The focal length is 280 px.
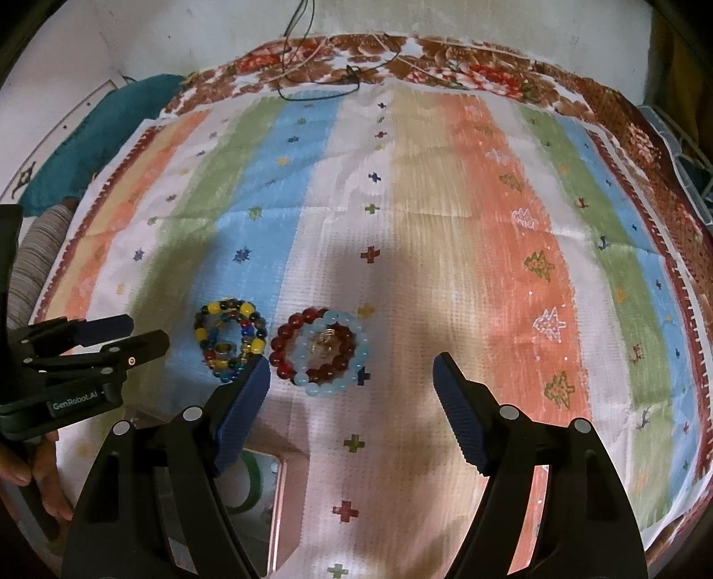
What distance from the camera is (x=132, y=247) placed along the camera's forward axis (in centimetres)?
31.0

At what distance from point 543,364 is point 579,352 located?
5.3 centimetres

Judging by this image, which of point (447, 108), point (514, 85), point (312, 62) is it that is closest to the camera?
point (447, 108)

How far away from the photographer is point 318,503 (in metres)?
0.165

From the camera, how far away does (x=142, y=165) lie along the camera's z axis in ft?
1.434

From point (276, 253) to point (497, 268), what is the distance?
0.230m

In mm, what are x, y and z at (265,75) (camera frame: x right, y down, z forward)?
(-248, -595, 554)

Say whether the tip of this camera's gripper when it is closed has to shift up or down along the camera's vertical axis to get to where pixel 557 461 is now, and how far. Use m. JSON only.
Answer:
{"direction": "down", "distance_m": 0.018}

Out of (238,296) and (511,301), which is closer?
(511,301)

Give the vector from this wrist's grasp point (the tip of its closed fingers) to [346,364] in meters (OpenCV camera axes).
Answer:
(-0.009, 0.023, 0.090)

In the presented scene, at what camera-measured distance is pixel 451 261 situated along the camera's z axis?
25.9 cm

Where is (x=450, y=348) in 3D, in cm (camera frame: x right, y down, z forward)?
(8.1, 4.9, 22.1)

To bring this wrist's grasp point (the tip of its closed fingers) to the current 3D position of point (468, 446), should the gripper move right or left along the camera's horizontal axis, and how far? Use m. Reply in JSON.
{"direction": "right", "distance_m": 0.036}

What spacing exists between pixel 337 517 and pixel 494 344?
19.7 centimetres

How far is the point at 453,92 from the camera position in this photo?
460 mm

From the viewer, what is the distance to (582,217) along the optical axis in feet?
0.943

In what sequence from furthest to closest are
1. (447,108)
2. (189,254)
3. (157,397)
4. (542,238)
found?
(447,108)
(189,254)
(542,238)
(157,397)

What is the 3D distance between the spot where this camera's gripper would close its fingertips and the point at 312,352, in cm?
10.3

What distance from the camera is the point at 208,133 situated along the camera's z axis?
444mm

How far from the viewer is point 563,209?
0.293 meters

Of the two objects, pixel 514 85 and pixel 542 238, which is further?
pixel 514 85

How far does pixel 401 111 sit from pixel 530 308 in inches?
15.44

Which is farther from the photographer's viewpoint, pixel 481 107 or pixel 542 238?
pixel 481 107

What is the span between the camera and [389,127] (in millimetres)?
383

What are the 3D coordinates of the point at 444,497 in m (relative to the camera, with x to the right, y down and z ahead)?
(0.067, 0.158, 0.158)

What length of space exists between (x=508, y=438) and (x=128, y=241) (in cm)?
49.2

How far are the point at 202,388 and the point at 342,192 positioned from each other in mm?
263
